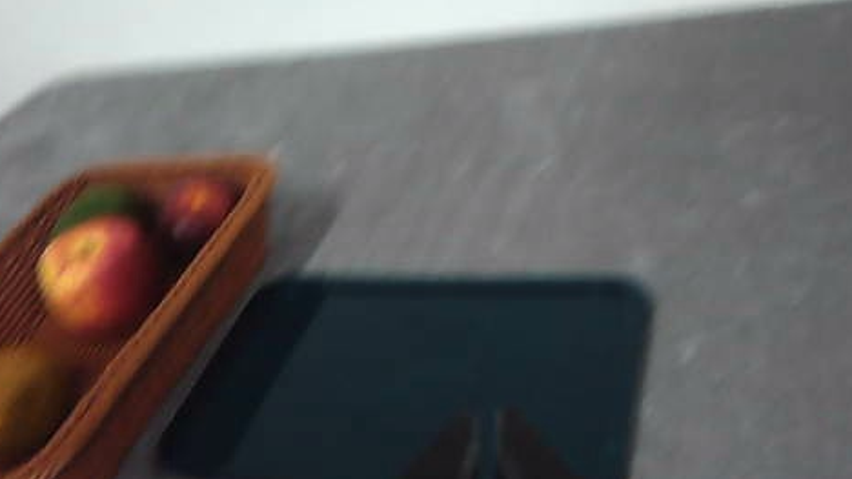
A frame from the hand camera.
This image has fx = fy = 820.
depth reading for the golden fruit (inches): 18.3
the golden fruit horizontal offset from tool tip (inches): left: 10.6
